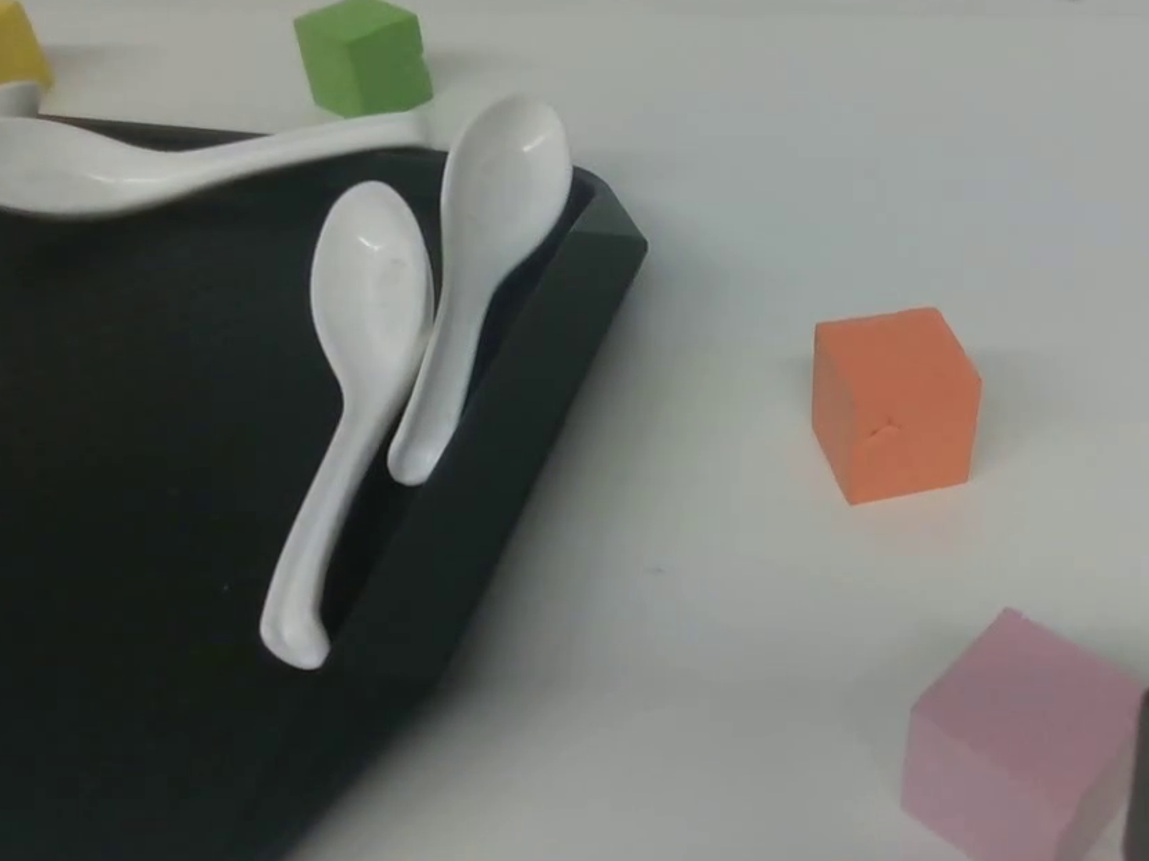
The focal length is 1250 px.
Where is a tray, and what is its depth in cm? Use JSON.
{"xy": [43, 512], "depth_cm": 32.3}
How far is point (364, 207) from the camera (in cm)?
36.9
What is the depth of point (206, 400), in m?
0.356
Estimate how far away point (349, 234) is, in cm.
36.7
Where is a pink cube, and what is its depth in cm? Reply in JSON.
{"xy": [1011, 745], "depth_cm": 22.3}
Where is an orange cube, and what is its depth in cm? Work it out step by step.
Position in the image: (892, 400)
Edges: (884, 314), (910, 494)
Span in the image = sqrt((910 - 884)^2 + (494 - 314)^2) = 182 px
True span: about 4.7 cm
Depth = focal length * true span / span in the image = 1250 * 4.7 / 182 = 32.3 cm
